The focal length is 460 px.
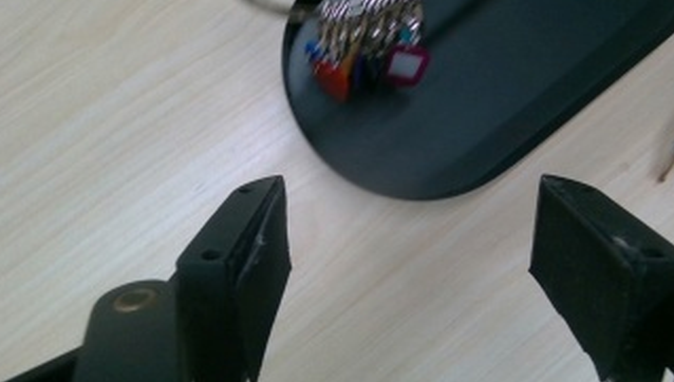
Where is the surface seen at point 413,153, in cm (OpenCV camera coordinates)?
(4.6, -2.3, 27.6)

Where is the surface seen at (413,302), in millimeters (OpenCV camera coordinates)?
(46, 67, 275)

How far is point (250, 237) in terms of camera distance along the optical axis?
8.1 centimetres

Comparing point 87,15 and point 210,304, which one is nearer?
point 210,304

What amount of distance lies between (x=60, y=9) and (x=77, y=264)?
0.150 meters

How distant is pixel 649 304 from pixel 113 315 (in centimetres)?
7.9

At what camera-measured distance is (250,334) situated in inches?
3.05

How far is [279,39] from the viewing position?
27.6 centimetres

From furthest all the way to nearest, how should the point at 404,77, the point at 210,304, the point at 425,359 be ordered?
1. the point at 425,359
2. the point at 404,77
3. the point at 210,304

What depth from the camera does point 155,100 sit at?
276 mm

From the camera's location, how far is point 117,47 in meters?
0.276

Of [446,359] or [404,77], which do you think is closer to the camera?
[404,77]

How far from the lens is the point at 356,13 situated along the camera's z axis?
20.7 centimetres

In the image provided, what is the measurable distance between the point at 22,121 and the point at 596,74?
1.137 feet

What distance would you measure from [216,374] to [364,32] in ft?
0.572

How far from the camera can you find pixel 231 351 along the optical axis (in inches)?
2.90

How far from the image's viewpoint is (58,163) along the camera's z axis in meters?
0.275

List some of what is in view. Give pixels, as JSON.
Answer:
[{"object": "ring", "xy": [269, 1]}]
